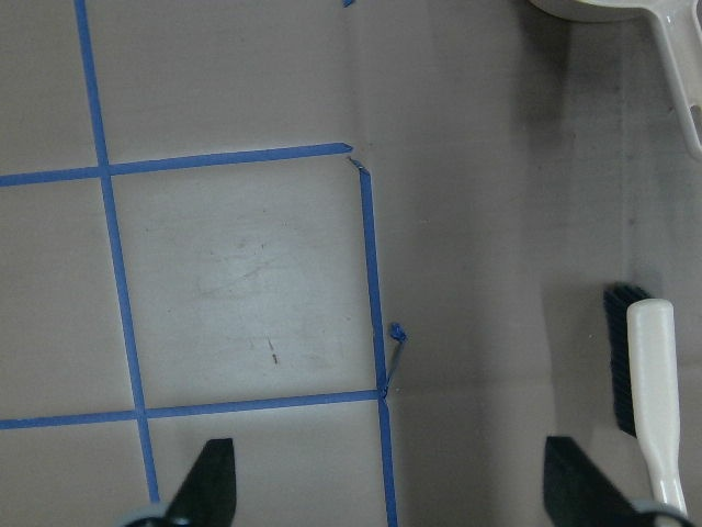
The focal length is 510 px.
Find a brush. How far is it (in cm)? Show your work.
Pixel: (640, 318)
Endpoints: (636, 287), (654, 495)
Apparent size = sqrt((654 - 636)^2 + (495 - 287)^2) = 209 px
Actual size ≈ 18.7 cm
Distance = focal length * actual size / apparent size = 510 * 18.7 / 209 = 45.6 cm
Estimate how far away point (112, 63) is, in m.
0.457
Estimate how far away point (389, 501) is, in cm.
51.4
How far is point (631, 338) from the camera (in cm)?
44.0
